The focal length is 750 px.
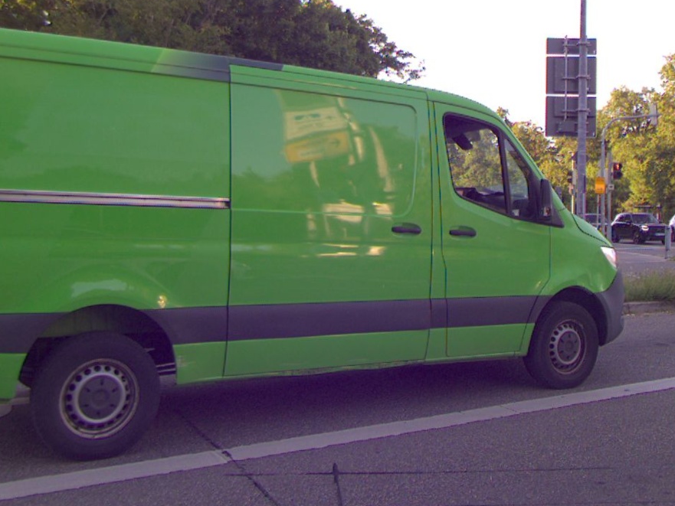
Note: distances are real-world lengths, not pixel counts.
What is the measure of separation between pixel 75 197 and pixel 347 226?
1734 millimetres

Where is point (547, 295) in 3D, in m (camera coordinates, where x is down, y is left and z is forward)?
(0.35, -1.81, 6.45)

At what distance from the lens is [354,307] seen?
17.0 ft

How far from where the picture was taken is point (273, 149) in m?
4.85

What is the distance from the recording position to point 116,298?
441cm

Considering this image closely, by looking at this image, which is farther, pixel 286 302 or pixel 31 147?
pixel 286 302

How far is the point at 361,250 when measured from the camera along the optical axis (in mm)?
5162

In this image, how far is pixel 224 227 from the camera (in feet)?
15.5

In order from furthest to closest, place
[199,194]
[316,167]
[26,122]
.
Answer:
[316,167] → [199,194] → [26,122]

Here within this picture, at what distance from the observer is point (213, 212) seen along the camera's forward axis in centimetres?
470

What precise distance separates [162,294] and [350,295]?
4.15ft

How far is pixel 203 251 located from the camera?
4654mm

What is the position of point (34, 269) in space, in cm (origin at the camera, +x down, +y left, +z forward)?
(8, 164, 421)

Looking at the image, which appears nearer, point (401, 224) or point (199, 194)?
point (199, 194)

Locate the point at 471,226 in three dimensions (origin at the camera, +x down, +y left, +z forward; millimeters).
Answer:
(-189, -1017, 5665)

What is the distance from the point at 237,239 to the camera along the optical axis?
4.74 metres

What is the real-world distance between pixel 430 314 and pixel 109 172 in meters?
2.41

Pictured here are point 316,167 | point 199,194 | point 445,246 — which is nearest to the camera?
point 199,194

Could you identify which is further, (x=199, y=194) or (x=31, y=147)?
(x=199, y=194)

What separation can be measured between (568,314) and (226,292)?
2944mm

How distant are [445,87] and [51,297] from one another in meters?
2.98

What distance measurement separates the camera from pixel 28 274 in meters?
4.19

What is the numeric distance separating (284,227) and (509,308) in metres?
1.97
